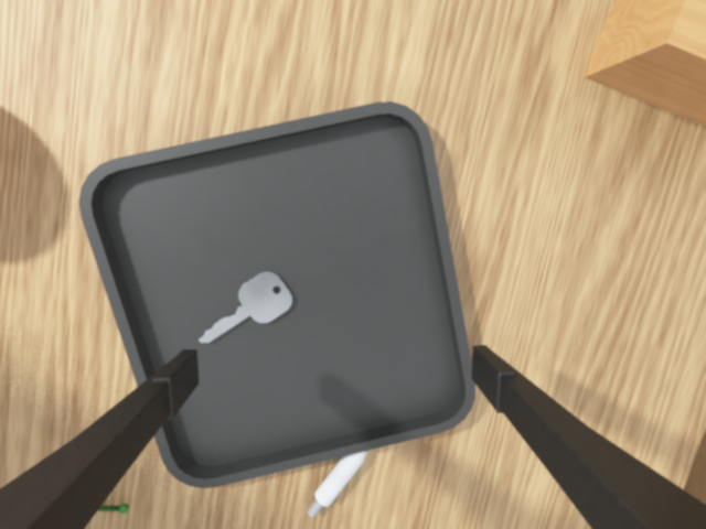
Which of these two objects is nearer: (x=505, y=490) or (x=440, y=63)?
(x=440, y=63)

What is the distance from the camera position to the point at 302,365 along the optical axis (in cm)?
22.3

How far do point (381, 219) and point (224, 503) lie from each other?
17.2 cm

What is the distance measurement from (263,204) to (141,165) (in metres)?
0.054

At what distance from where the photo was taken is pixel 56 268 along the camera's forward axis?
0.208 metres

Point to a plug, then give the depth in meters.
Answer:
[335,482], 0.228 meters

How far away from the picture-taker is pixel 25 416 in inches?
8.65

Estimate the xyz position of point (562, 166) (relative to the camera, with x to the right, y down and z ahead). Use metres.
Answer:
(0.103, -0.048, 0.218)

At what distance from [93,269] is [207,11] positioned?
12.9cm

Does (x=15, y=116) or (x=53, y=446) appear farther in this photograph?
(x=53, y=446)

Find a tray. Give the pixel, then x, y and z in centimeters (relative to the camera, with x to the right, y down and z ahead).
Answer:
(339,268), at (-0.7, 0.2, 21.5)

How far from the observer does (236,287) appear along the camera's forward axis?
21.3 cm

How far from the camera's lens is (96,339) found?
0.216 m

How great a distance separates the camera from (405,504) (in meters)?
0.244

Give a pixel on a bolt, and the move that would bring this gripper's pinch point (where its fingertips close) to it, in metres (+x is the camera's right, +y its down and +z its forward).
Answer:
[115,508], offset (-0.117, 0.090, 0.068)

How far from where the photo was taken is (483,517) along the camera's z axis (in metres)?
0.249

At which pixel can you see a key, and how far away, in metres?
[255,303], 0.212 metres

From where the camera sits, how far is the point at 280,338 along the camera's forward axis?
21.9cm

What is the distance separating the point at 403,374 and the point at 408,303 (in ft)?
0.123

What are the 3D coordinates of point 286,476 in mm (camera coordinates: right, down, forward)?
(-36, 114, 236)
